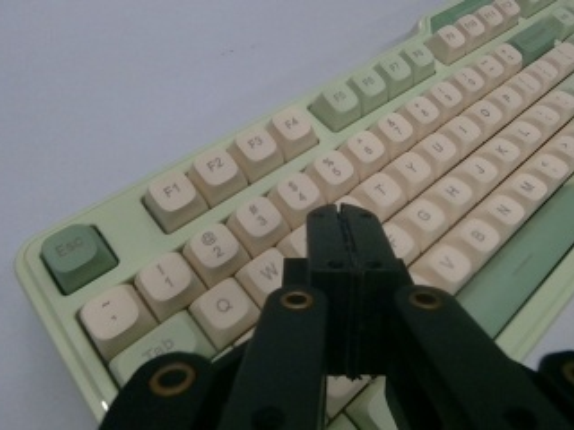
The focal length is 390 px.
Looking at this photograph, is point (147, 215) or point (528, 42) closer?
point (147, 215)

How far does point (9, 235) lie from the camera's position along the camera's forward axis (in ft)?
0.573

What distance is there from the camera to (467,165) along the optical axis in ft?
0.547

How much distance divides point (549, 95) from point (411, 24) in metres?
0.126

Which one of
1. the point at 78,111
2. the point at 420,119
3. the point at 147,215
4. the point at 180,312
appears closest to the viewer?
the point at 180,312

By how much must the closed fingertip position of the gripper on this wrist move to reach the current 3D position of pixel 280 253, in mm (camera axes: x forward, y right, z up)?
(26, -15, -6)

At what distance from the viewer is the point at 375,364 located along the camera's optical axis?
7.6 cm

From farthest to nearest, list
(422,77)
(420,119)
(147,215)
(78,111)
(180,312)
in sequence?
(78,111)
(422,77)
(420,119)
(147,215)
(180,312)

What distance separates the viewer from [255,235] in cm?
13.9

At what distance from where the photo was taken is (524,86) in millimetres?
198

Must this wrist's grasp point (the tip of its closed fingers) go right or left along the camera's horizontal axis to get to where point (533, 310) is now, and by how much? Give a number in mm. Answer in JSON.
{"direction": "right", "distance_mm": 76}

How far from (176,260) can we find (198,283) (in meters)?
0.011

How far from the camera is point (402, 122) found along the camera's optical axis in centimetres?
17.3

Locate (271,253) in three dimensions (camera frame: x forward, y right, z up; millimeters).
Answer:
(137, -5, -14)

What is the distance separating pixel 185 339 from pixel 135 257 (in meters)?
0.037

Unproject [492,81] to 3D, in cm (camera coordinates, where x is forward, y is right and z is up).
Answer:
(19.8, 10.6, 6.9)

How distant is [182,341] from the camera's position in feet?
0.391

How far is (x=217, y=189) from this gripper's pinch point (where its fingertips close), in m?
0.055

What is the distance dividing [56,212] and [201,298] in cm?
10.0

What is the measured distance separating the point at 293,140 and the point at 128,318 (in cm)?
9.1

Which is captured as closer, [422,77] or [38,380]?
[38,380]

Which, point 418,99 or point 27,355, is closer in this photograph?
point 27,355

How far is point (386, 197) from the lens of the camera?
153 mm

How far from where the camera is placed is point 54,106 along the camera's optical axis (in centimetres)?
22.2

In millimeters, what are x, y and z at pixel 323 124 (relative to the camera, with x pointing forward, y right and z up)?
(179, 17, 42)

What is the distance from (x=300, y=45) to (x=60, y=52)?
6.06 inches

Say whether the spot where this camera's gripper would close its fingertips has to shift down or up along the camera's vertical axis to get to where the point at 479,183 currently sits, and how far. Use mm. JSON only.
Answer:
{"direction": "up", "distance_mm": 21}
